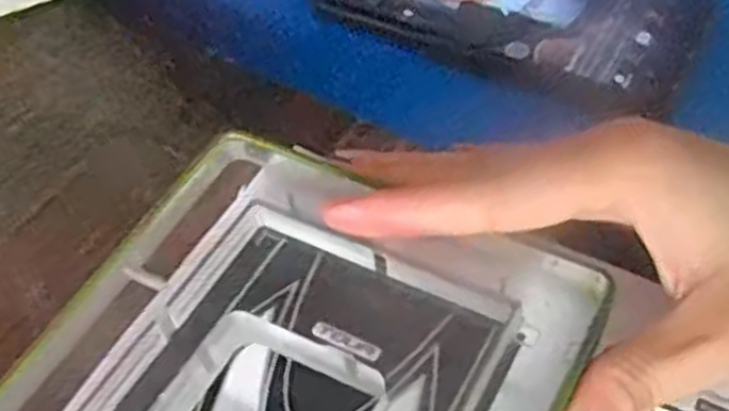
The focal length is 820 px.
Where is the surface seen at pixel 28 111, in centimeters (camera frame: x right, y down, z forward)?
(-12.2, -3.4, 32.0)

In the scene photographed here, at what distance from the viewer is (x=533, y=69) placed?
326 millimetres

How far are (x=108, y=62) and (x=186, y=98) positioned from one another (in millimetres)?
38

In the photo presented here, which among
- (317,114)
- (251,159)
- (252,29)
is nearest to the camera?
(251,159)

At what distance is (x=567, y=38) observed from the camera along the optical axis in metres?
0.335

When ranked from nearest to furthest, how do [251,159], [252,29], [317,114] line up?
[251,159]
[317,114]
[252,29]

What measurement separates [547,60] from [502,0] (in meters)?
0.041

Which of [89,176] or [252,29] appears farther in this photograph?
[252,29]

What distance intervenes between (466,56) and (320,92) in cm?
6.3

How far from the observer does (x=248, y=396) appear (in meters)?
0.235

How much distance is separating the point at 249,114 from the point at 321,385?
0.396 ft

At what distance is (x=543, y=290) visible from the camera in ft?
0.777

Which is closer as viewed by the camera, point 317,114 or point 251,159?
point 251,159

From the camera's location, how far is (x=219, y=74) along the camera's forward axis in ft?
1.084

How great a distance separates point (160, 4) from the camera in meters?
0.356

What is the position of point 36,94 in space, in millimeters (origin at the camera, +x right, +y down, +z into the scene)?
(-121, -41, 325)

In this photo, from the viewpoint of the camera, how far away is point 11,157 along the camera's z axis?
30.7 cm

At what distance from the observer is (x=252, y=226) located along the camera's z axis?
25.5 cm

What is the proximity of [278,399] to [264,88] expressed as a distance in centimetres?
13.5

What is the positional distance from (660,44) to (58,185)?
9.24 inches

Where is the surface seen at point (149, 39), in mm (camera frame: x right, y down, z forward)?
(-84, -65, 343)

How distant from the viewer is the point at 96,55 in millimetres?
337
